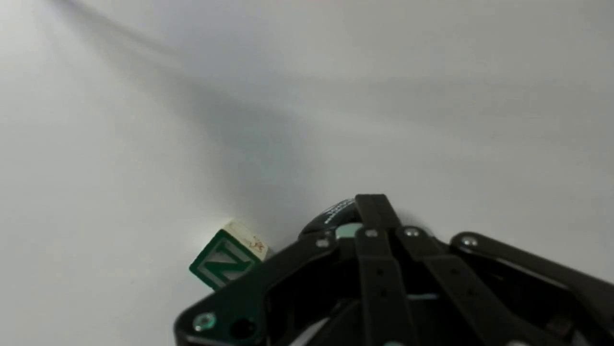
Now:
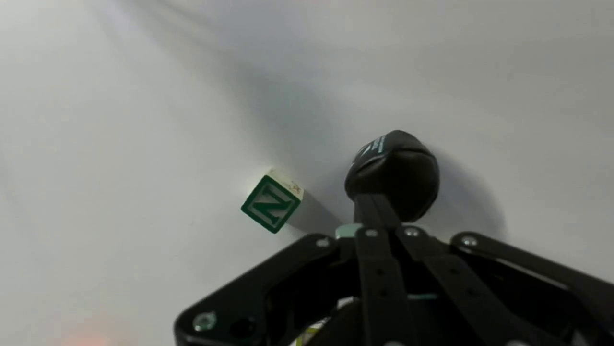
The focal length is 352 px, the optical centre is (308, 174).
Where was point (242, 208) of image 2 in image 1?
[191, 268]
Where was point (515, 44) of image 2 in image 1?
[500, 97]
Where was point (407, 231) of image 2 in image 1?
on the gripper
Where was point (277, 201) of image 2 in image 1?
[234, 260]
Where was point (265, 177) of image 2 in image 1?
[221, 231]
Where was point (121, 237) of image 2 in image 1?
[34, 300]
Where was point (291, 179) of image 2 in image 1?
[253, 235]
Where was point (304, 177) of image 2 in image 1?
[268, 232]
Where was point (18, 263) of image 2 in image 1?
out of view
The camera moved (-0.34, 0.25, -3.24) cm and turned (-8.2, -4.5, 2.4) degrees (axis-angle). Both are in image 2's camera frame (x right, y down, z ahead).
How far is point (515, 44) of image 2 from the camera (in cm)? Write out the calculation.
Match in image 1: (500, 97)
Lens distortion: small
Without the rotation = (500, 97) rotated by (8.2, 4.5, -2.4) degrees = (543, 27)
Disparity in x = 543 - 515 = 28 px
Pixels from centre = 543 - 308 = 235 px
Depth = (focal length × move right - pixels from centre × move ahead) / disparity = (352 × (-0.34) - 235 × (-3.24)) / 28 = (-119.68 - (-761.4)) / 28 = 641.72 / 28 = 22.9 cm
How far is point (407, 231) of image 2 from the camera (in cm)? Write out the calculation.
Match in image 1: it moves with the camera, so can't triangulate
Depth ≈ 12.7 cm
